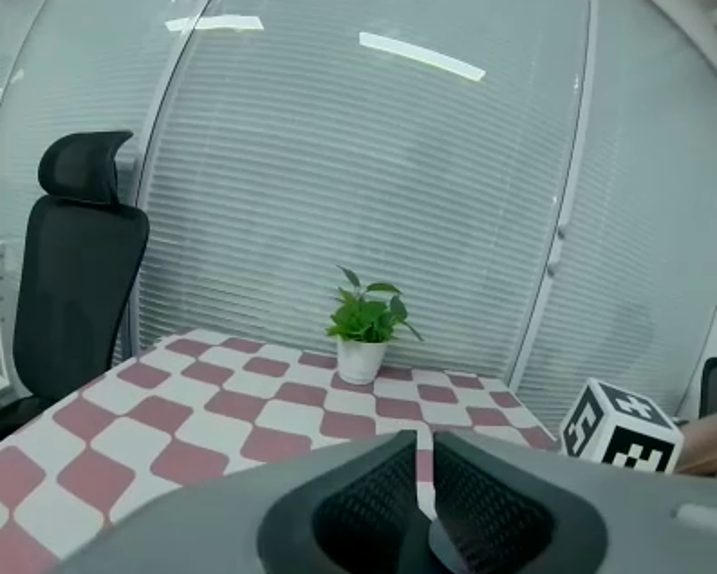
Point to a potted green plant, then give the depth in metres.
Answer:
[362,325], 0.527 metres

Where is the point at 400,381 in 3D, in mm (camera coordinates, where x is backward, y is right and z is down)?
(-562, 84, 205)

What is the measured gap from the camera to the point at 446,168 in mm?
605

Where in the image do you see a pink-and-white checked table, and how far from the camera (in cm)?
(214, 403), 39.7 cm

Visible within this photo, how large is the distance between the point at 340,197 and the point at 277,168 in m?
0.166

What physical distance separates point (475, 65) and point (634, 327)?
0.978 m

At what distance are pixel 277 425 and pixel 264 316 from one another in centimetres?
34.5

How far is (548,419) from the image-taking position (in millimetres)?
684

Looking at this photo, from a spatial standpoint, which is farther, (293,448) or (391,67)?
(391,67)

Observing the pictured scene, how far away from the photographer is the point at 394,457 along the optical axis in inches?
3.36

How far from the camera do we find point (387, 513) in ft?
0.258

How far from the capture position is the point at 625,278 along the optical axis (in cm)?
60.2

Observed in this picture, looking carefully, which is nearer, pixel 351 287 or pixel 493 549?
pixel 493 549

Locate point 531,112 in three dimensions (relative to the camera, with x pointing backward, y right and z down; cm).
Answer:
(-56.4, 43.4, -48.2)

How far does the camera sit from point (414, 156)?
607 millimetres

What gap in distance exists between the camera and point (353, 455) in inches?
3.29

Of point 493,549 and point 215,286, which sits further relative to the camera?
point 215,286

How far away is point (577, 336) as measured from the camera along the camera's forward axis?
637mm

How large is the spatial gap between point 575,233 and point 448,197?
384mm
